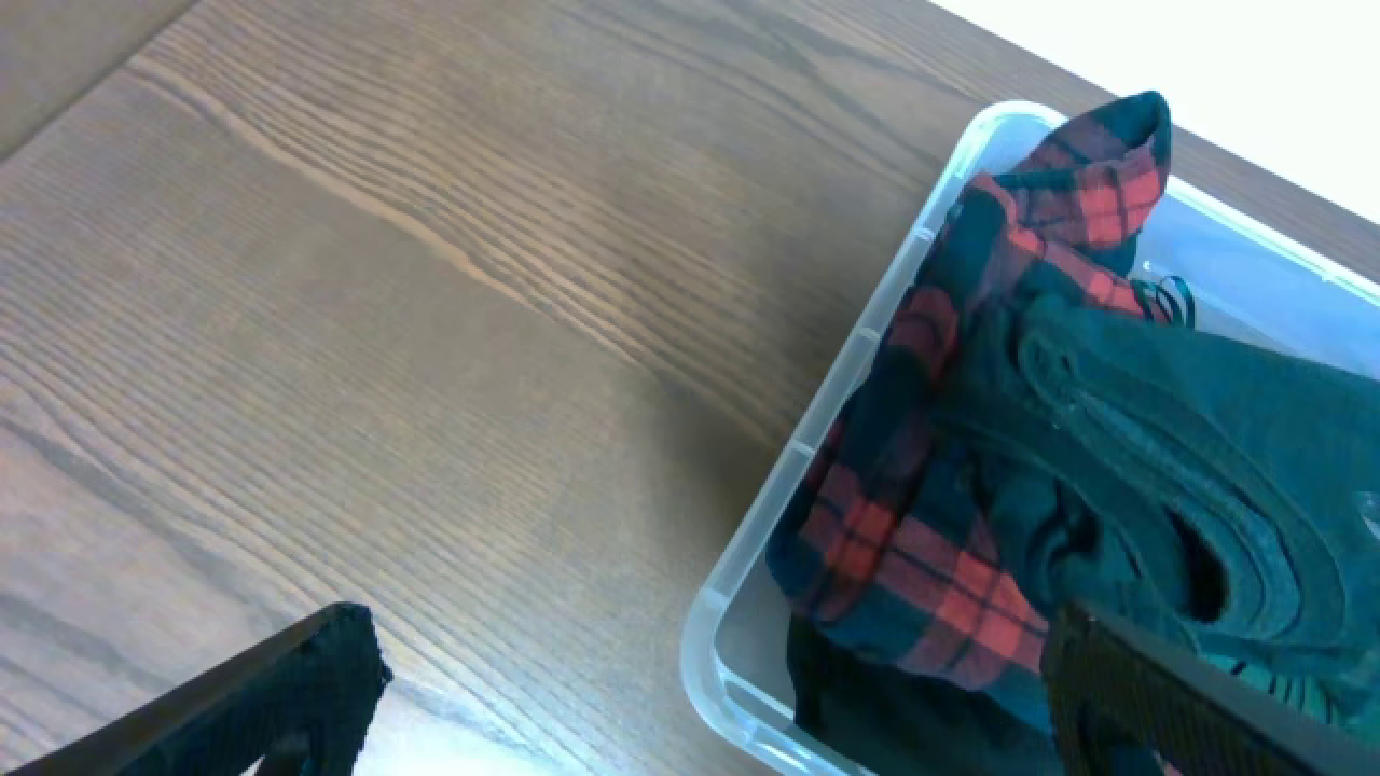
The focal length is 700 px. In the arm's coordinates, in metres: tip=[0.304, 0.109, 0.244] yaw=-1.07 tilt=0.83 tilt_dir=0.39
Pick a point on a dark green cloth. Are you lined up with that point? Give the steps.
Dark green cloth: pixel (1180, 466)
Where the gripper would land if lowered straight down: (630, 652)
Offset right in the picture: about 0.156 m
Offset up in the picture: about 0.051 m
Picture right, in the arm's axes = (cos(yaw), sin(yaw)) = (cos(-1.07), sin(-1.07)) = (0.480, -0.877)
Picture up, in the arm's axes = (-sin(yaw), cos(yaw)) = (0.877, 0.480)
Move = offset right * picture right + offset up * picture up = 0.156 * (0.480, -0.877) + 0.051 * (0.877, 0.480) = (0.120, -0.112) m
Goal = tip + move = (0.304, 0.109) + (0.120, -0.112) = (0.424, -0.003) m
Length of the move = sqrt(0.120^2 + (-0.112)^2) = 0.164 m
Lined up (within 0.02 m)? 0.164 >= 0.02, so no
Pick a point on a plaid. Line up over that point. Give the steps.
Plaid: pixel (885, 561)
Where the gripper would land if lowered straight down: (630, 652)
Offset right in the picture: about 0.082 m
Offset up in the picture: about 0.029 m
Picture right, in the arm's axes = (cos(yaw), sin(yaw)) = (cos(-1.07), sin(-1.07)) = (0.480, -0.877)
Picture up, in the arm's axes = (-sin(yaw), cos(yaw)) = (0.877, 0.480)
Move = offset right * picture right + offset up * picture up = 0.082 * (0.480, -0.877) + 0.029 * (0.877, 0.480) = (0.065, -0.058) m
Goal = tip + move = (0.304, 0.109) + (0.065, -0.058) = (0.369, 0.051) m
Length of the move = sqrt(0.065^2 + (-0.058)^2) = 0.087 m
Lined up to begin with (within 0.02 m)? 0.087 >= 0.02, so no
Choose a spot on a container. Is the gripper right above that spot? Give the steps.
Container: pixel (1281, 298)
Where the gripper would land if lowered straight down: (630, 652)
Offset right in the picture: about 0.265 m
Offset up in the picture: about 0.140 m
Picture right, in the arm's axes = (cos(yaw), sin(yaw)) = (cos(-1.07), sin(-1.07)) = (0.480, -0.877)
Picture up, in the arm's axes = (-sin(yaw), cos(yaw)) = (0.877, 0.480)
Move = offset right * picture right + offset up * picture up = 0.265 * (0.480, -0.877) + 0.140 * (0.877, 0.480) = (0.250, -0.165) m
Goal = tip + move = (0.304, 0.109) + (0.250, -0.165) = (0.554, -0.056) m
Length of the move = sqrt(0.250^2 + (-0.165)^2) = 0.300 m
Lined up (within 0.02 m)? 0.300 >= 0.02, so no
